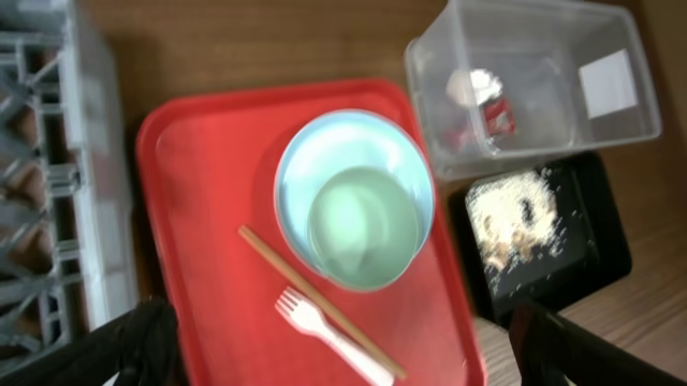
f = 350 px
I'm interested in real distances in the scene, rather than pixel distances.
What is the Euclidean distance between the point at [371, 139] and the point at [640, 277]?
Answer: 52.4 centimetres.
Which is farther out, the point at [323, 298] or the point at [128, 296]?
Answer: The point at [323, 298].
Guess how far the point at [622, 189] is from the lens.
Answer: 57.9 centimetres.
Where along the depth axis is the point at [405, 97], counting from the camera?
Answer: 41.9 centimetres.
